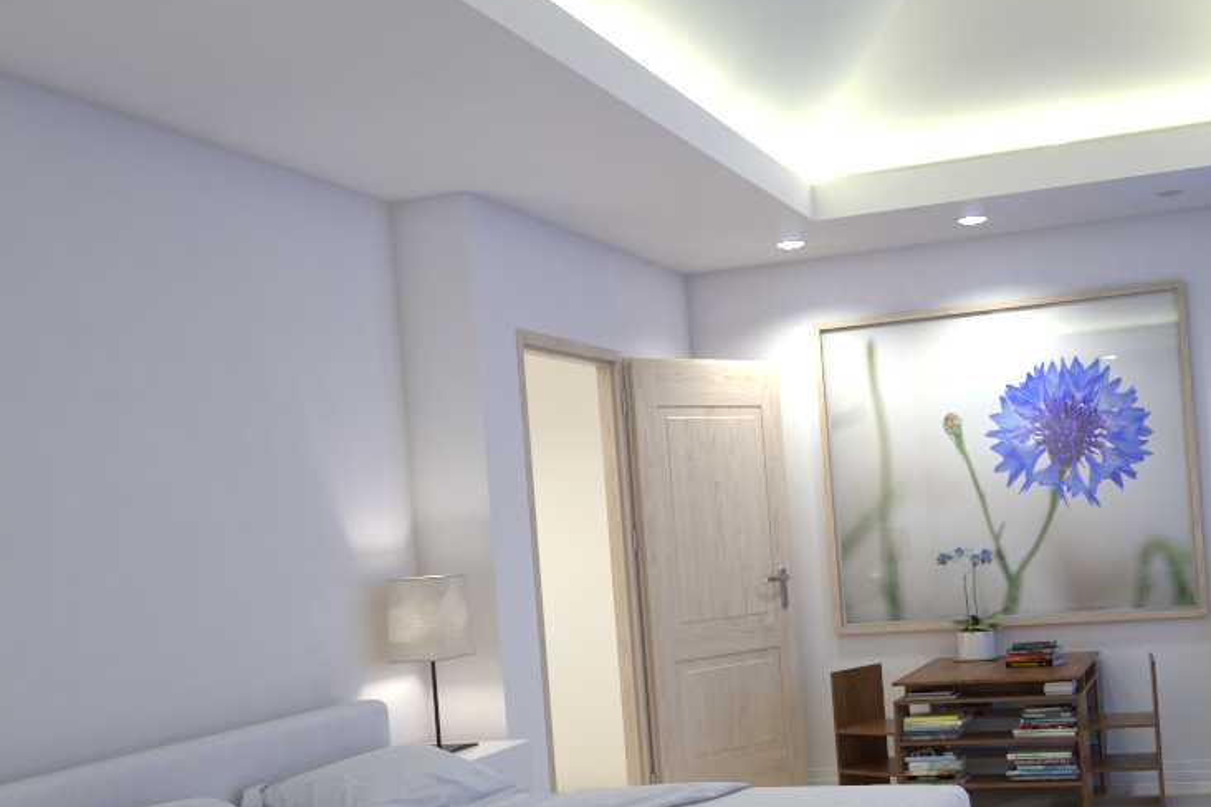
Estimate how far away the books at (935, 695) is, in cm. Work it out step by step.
Endpoints: (905, 697), (959, 693)
Real size ≈ 21.9 cm
Size in the image = √((959 − 905)² + (697 − 693)²) = 54 px
Focal length ≈ 1470 px
Distance from the camera = focal length × real size ÷ size in the image = 1470 × 21.9 ÷ 54 = 596.2 cm
